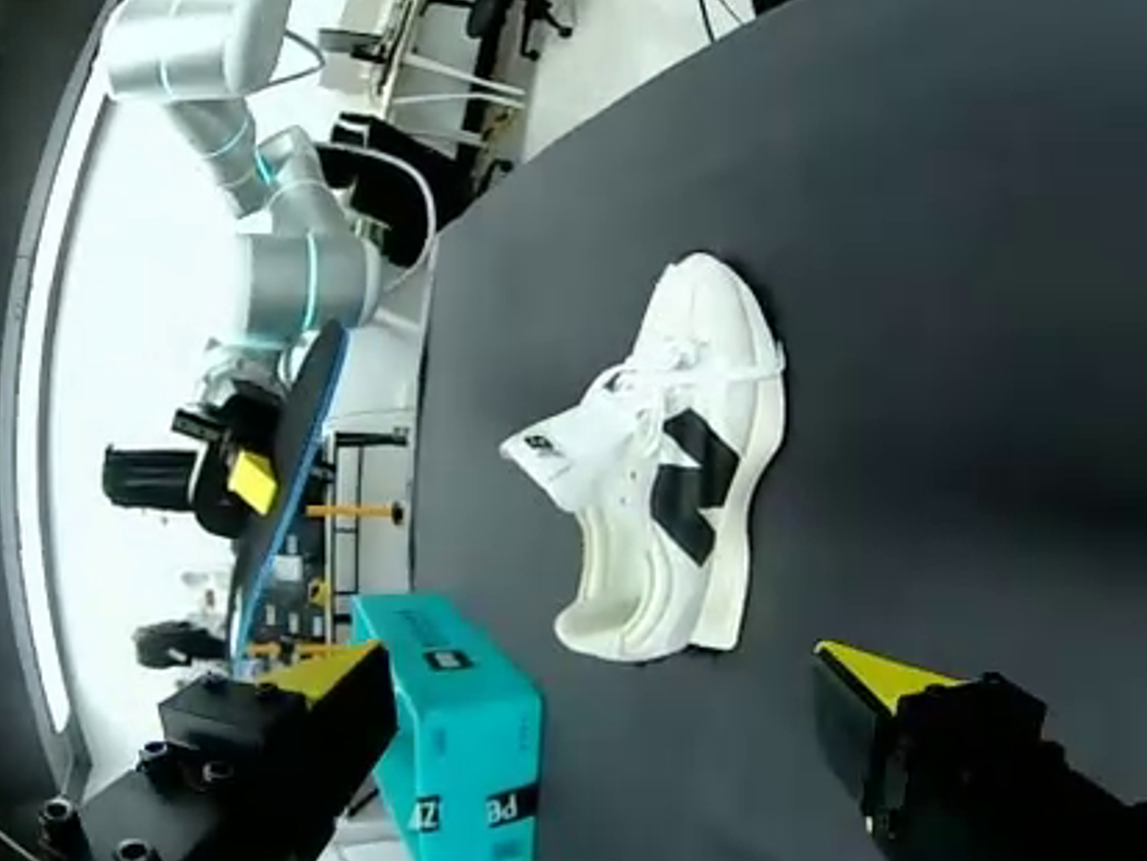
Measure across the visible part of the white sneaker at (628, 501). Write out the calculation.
Physical size ≈ 27.2 cm
Edge pixels: (595, 653), (681, 263)
Size in the image = √((681 − 595)² + (653 − 263)²) = 399 px
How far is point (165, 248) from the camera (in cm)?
248.6
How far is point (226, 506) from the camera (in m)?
0.379
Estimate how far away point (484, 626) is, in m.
0.794
